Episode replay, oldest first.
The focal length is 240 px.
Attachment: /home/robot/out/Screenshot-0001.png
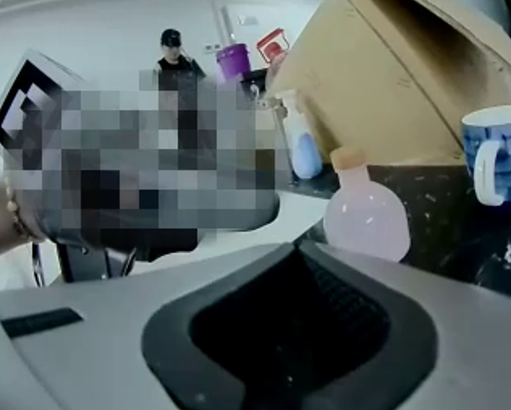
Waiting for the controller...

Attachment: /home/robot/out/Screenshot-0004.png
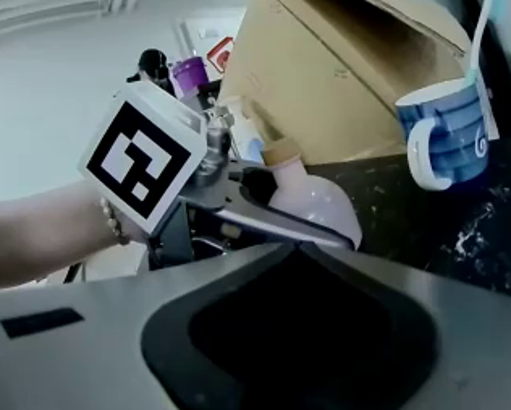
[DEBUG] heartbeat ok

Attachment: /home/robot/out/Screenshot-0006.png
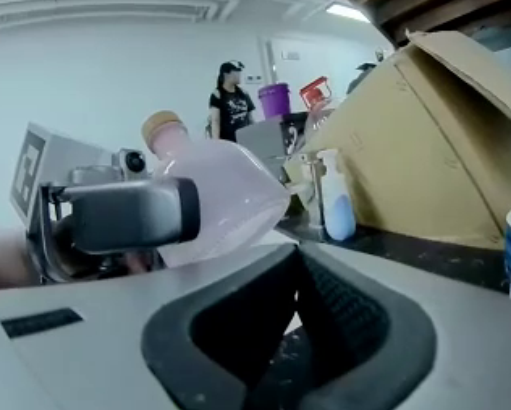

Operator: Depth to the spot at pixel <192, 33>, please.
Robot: 2.259 meters
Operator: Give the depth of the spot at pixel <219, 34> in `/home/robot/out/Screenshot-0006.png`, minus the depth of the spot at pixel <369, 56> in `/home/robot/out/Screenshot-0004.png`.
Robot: 2.129 meters
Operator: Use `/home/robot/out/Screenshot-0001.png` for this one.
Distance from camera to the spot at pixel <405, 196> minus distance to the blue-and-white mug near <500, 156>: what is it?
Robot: 0.136 meters
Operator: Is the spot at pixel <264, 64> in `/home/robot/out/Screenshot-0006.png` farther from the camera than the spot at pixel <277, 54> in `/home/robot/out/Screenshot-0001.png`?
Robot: Yes
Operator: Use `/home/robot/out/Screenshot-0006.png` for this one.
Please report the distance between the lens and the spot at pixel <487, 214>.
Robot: 0.250 meters
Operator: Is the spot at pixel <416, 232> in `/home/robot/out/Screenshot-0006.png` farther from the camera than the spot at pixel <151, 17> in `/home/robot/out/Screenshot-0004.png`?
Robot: No
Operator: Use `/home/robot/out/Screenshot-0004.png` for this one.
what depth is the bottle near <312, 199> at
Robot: 0.193 meters
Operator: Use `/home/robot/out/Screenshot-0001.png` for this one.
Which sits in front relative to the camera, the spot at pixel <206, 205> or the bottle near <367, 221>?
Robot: The spot at pixel <206, 205>
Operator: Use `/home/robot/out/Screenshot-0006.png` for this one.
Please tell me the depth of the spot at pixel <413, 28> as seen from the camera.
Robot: 1.553 meters
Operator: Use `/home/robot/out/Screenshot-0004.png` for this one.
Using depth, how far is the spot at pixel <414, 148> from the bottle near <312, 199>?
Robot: 0.088 meters
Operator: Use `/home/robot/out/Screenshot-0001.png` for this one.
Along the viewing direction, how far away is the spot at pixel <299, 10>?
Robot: 2.871 meters
